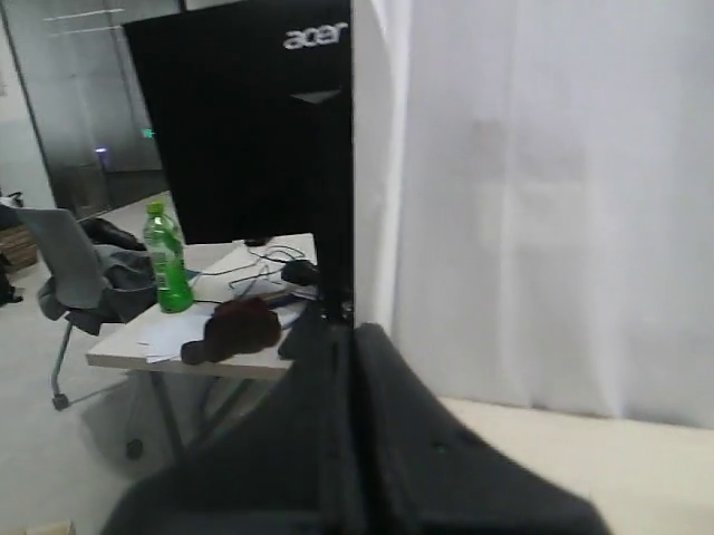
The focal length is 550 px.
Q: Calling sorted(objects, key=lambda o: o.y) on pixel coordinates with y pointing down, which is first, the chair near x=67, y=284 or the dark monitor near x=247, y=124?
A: the dark monitor
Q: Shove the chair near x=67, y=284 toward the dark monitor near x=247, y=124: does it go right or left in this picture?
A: right
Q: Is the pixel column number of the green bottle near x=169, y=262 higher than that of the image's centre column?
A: no
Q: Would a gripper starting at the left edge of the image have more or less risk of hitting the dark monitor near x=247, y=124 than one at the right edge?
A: more
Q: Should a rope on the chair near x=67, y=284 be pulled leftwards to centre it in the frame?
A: no
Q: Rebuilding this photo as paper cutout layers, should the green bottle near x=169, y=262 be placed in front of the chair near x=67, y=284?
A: yes
